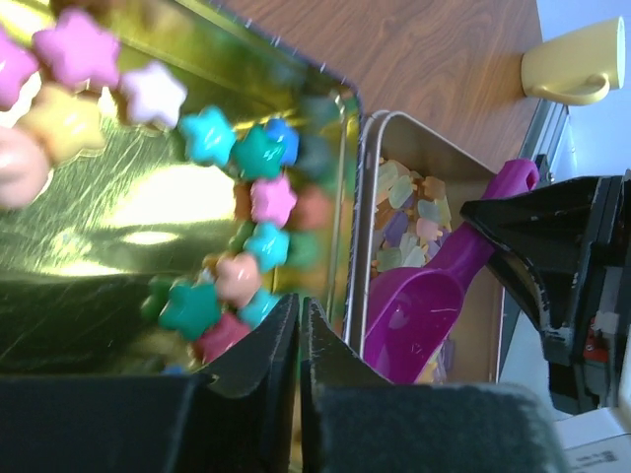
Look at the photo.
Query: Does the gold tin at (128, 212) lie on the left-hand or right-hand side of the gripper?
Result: Left.
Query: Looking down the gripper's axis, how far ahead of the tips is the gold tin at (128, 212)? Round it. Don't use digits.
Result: Two centimetres.
